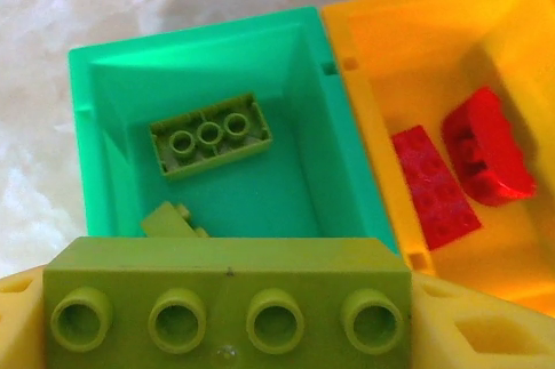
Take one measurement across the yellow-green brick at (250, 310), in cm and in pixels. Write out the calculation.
Physical size ≈ 6.4 cm
Edge pixels: (45, 310), (411, 310)
Apparent size = 411 - 45 = 366 px
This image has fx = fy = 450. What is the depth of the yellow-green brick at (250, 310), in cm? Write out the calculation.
Distance = focal length · physical size / apparent size = 450 · 6.4 / 366 = 7.9 cm
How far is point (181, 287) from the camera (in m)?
0.077
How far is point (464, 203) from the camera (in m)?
0.240
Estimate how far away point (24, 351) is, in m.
0.069
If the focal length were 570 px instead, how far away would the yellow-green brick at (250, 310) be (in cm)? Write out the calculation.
Distance = focal length · physical size / apparent size = 570 · 6.4 / 366 = 10.0 cm
